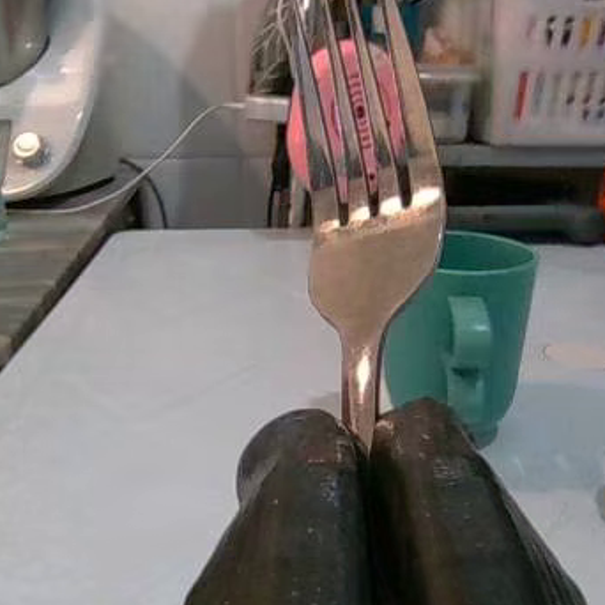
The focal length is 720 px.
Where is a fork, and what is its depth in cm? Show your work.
Location: (377, 223)
Edge pixels: (313, 222), (445, 211)
Size in the image = √((445 − 313)² + (222 − 211)²) = 132 px
True size ≈ 2.3 cm
Distance from the camera = focal length × true size ÷ size in the image = 720 × 2.3 ÷ 132 = 12.5 cm
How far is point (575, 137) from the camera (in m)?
0.74
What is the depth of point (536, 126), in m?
0.73
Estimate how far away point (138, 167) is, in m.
1.04
